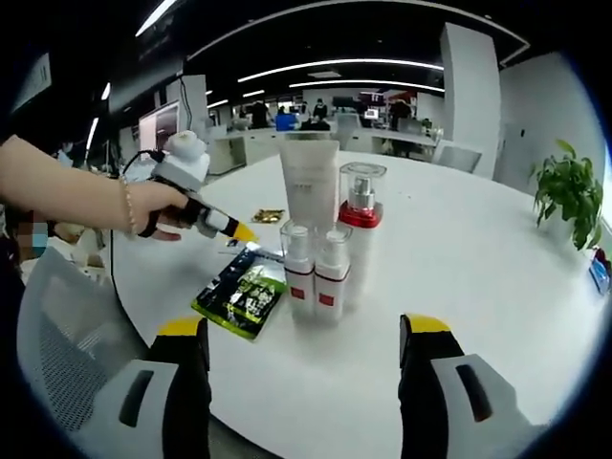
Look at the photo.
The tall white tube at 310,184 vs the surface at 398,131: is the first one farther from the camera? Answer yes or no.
No.
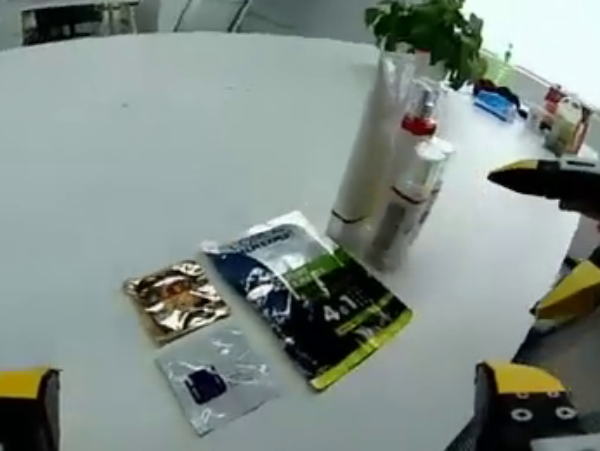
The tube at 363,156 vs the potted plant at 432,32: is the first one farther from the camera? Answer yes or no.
No.
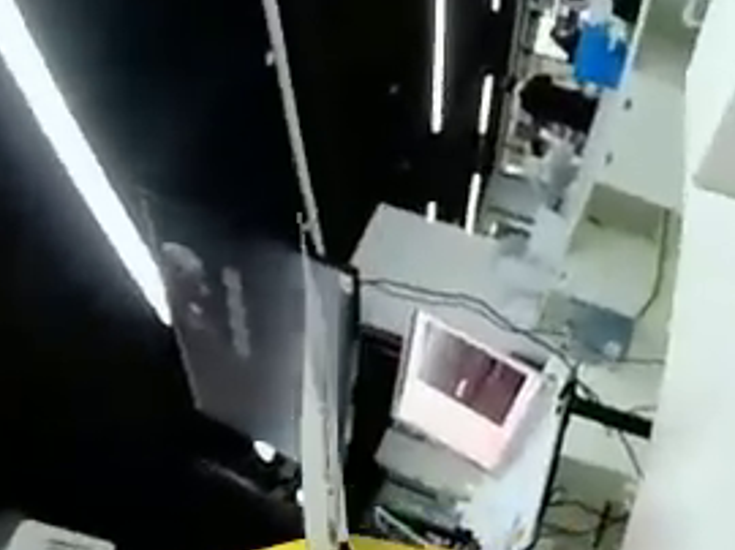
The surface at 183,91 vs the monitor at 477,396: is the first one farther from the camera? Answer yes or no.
Yes.
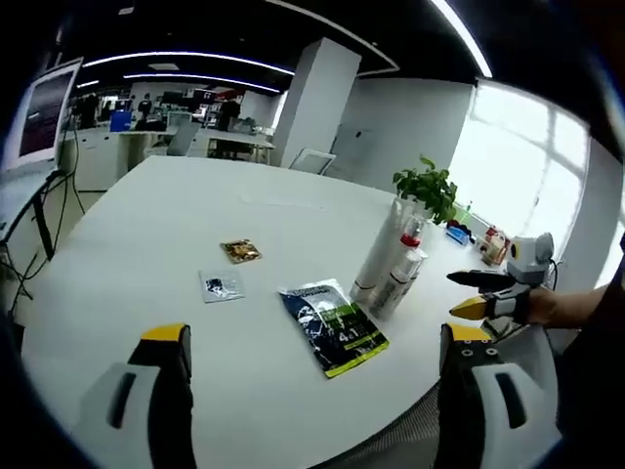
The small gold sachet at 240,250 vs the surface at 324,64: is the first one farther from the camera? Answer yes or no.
No.
